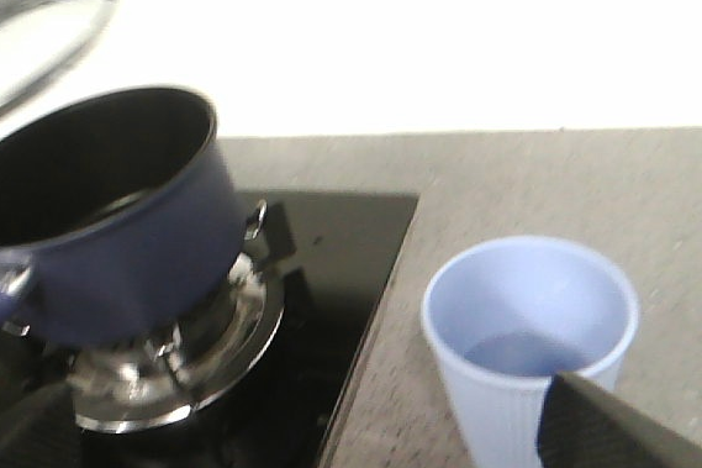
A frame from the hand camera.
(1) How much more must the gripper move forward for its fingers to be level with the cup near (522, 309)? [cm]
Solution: around 16.8 cm
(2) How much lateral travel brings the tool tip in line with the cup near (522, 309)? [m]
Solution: 0.105 m to the right
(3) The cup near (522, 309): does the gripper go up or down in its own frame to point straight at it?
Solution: down
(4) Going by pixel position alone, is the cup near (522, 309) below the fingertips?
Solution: no
